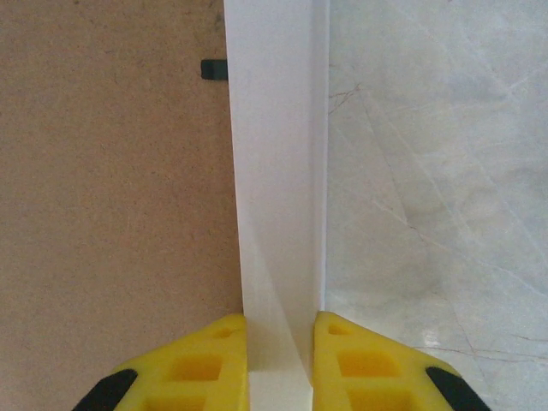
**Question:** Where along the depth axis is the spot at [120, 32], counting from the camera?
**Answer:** 9.7 cm.

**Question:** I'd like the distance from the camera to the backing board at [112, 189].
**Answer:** 11.3 cm.

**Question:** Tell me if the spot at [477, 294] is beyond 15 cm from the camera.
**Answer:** No.

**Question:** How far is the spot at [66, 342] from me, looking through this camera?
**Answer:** 14.1 cm.

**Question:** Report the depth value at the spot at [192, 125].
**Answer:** 10.0 cm.

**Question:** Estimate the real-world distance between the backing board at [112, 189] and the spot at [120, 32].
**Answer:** 4.9 cm.

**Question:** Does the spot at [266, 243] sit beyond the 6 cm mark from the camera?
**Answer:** Yes.

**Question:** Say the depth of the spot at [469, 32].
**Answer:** 7.7 cm.

